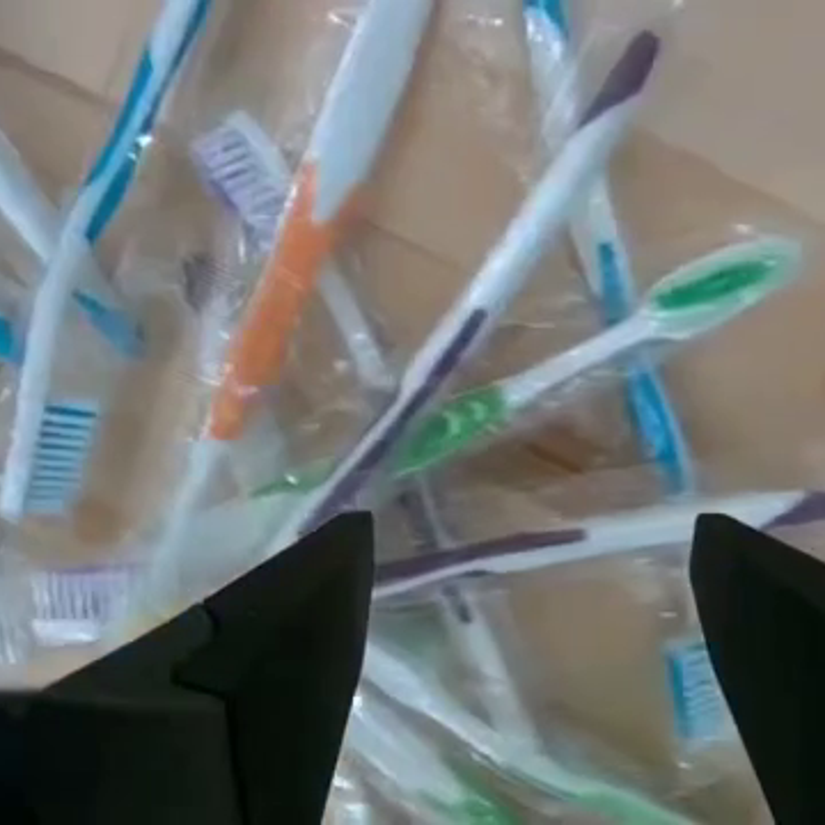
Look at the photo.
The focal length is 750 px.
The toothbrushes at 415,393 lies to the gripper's left.
